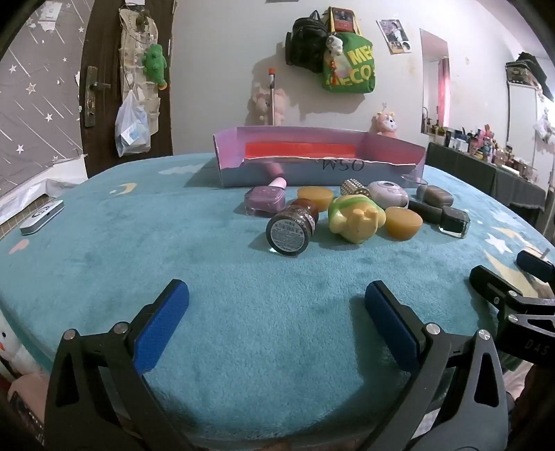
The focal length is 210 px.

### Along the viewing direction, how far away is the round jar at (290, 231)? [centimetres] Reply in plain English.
The distance from the camera to the round jar at (290, 231) comes out to 14.2 cm.

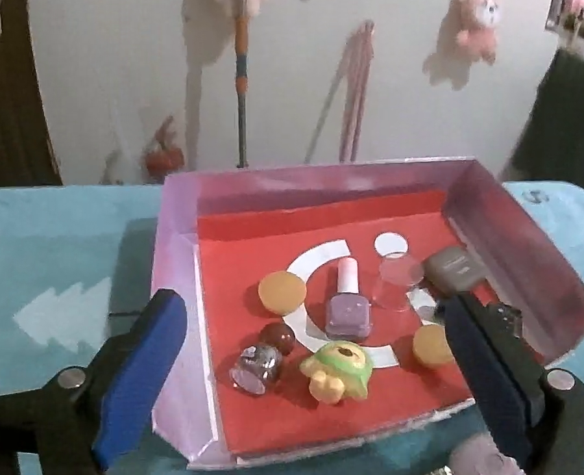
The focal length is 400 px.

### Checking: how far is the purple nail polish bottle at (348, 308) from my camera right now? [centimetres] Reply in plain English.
In this image, the depth of the purple nail polish bottle at (348, 308) is roughly 30.2 cm.

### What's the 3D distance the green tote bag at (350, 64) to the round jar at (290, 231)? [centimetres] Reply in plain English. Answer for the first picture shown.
Measured in 3D, the distance from the green tote bag at (350, 64) to the round jar at (290, 231) is 121.8 cm.

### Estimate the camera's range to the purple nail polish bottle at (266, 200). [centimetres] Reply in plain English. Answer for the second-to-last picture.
The purple nail polish bottle at (266, 200) is at a depth of 19.6 cm.

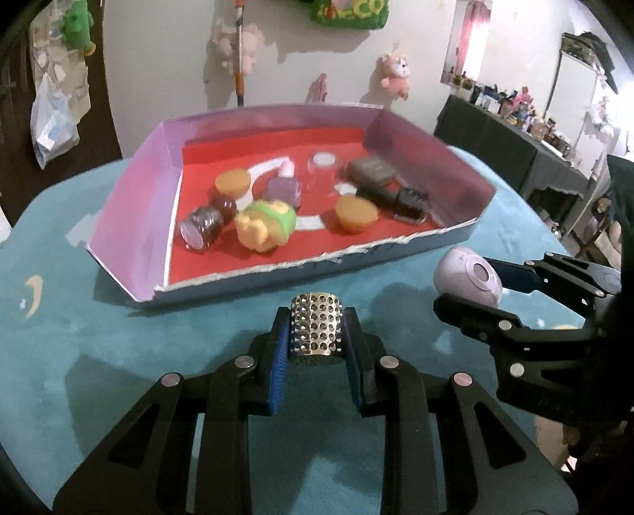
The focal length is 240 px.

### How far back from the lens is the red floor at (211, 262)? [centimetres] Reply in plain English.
In this image, the depth of the red floor at (211, 262) is roughly 17.9 cm.

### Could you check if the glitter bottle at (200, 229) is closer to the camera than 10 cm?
no

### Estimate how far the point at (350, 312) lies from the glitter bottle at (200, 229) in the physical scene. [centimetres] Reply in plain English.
The real-world distance between the glitter bottle at (200, 229) and the point at (350, 312) is approximately 12.5 cm.

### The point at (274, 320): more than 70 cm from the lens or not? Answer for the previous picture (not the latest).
no

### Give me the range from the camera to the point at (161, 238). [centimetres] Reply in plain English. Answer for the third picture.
The camera depth at the point at (161, 238) is 19.1 cm.

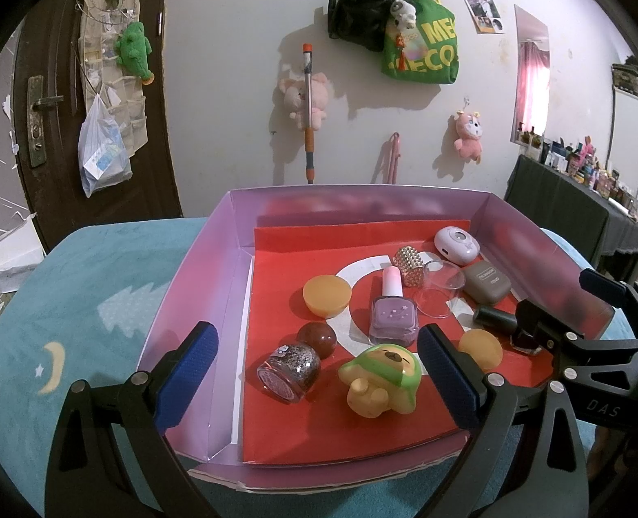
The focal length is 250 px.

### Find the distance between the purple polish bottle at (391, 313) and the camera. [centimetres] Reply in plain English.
The distance between the lens and the purple polish bottle at (391, 313) is 17.2 cm.

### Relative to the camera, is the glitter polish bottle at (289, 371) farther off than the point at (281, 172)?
no

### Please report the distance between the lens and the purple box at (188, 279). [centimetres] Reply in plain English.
The purple box at (188, 279) lies at roughly 13.7 cm from the camera.

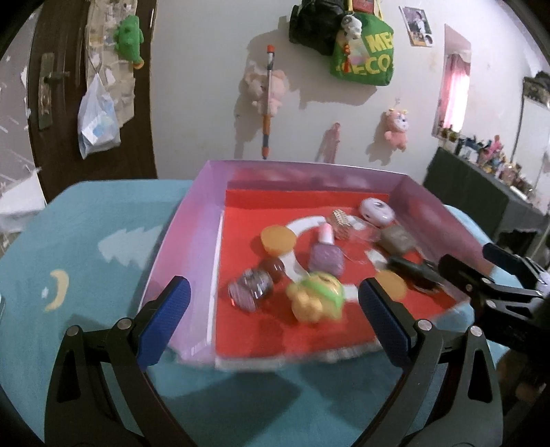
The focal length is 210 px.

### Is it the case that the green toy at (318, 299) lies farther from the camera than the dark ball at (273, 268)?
no

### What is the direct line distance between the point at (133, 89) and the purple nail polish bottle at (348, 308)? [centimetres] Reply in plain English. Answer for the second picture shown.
The point at (133, 89) and the purple nail polish bottle at (348, 308) sit about 112.9 cm from each other.

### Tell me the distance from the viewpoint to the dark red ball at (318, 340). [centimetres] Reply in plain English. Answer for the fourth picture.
Relative to the camera, the dark red ball at (318, 340) sits at a depth of 15.1 cm.

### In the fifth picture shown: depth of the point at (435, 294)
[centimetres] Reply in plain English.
The picture puts the point at (435, 294) at a depth of 18.1 cm.

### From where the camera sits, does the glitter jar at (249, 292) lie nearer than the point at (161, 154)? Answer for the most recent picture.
yes

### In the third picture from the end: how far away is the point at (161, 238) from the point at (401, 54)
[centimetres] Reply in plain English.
Taking depth into account, the point at (401, 54) and the point at (161, 238) are 134.7 cm apart.

